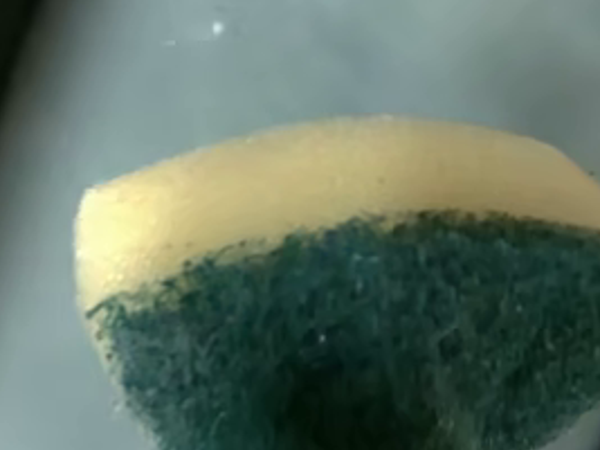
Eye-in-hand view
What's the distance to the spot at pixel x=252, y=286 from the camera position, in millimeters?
68 mm
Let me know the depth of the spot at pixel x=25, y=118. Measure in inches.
6.6 in
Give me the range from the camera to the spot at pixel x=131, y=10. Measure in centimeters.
16.4 cm
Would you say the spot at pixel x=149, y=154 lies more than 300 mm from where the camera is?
no
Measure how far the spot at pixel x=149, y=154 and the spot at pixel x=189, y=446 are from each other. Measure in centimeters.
10.6 cm
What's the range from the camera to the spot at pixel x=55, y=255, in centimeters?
17.3 cm
